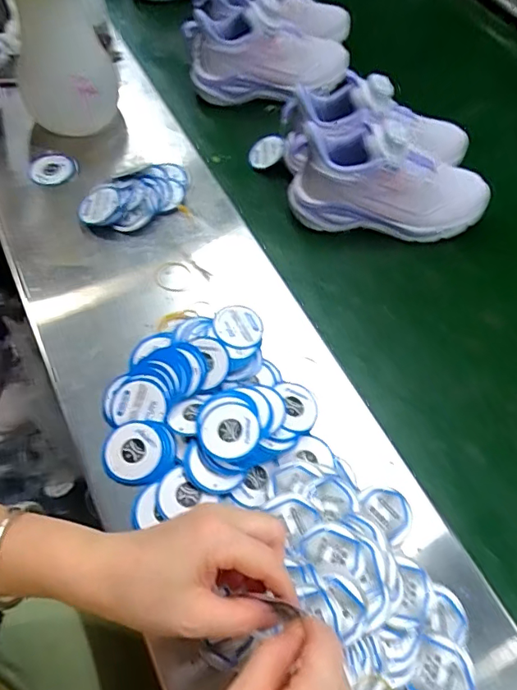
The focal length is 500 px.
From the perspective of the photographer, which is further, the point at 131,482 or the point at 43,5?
the point at 43,5

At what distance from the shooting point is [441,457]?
1.447 ft

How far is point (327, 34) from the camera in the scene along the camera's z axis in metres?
0.69

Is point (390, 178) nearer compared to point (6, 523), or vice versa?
point (6, 523)

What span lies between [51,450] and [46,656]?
1.132ft

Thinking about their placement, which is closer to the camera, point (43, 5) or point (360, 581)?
point (360, 581)

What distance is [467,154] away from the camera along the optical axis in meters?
0.59

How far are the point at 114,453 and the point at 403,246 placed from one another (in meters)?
0.38

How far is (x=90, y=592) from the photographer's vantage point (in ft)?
0.90

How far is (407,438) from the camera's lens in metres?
0.45

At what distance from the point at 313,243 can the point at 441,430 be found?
245 mm

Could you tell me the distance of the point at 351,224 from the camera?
0.56m

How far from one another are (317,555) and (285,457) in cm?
7.8

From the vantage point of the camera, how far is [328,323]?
20.15 inches

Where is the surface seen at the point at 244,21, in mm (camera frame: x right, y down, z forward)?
(-17, -381, 587)

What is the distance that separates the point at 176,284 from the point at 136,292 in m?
0.04

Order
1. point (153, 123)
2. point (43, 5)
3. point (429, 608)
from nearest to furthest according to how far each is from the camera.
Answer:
point (429, 608)
point (43, 5)
point (153, 123)

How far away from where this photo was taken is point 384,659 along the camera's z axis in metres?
0.34

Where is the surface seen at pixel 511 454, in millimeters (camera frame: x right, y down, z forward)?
(224, 97, 439)

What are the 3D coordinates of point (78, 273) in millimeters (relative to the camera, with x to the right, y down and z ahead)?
(-179, -70, 493)

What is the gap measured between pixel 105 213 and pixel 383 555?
40.7 centimetres

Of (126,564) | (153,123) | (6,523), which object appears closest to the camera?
(126,564)

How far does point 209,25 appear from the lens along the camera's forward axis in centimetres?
61.0
